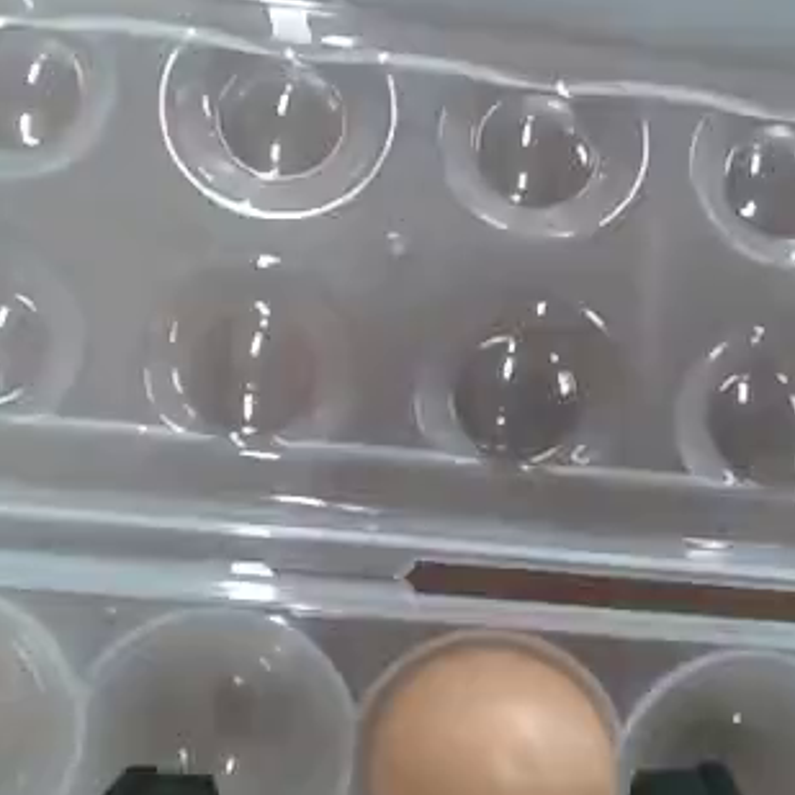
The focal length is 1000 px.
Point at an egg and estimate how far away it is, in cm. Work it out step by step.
Location: (490, 742)
Edge pixels: (366, 770), (616, 770)
Apparent span = 616 - 366 = 250 px
Physical span ≈ 4.2 cm
Distance from the camera = focal length × physical span / apparent span = 1000 × 4.2 / 250 = 16.8 cm
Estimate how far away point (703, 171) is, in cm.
18.5
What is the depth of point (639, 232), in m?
0.183
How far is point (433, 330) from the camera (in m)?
0.179
